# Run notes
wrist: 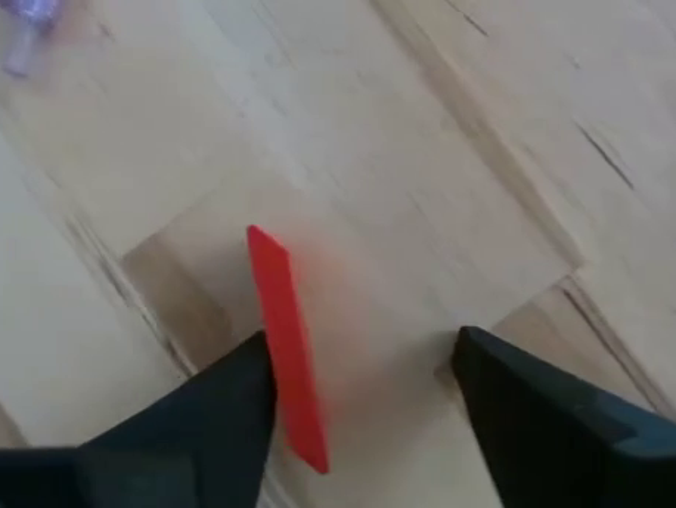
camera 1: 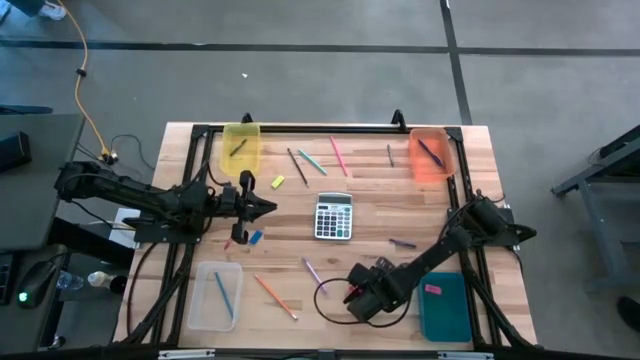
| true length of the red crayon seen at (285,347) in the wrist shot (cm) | 5 |
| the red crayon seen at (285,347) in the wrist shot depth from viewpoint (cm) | 9 |
